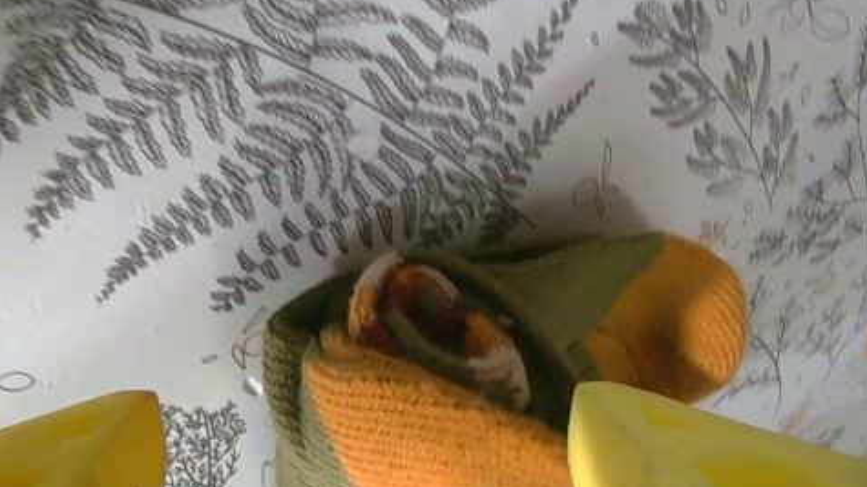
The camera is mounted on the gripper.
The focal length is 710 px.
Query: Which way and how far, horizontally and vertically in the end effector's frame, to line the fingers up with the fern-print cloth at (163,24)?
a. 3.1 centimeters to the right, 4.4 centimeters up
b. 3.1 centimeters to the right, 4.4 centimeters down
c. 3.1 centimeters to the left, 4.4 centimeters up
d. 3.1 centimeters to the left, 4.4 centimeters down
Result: c.
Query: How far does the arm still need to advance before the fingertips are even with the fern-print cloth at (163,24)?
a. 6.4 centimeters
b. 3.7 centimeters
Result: b.
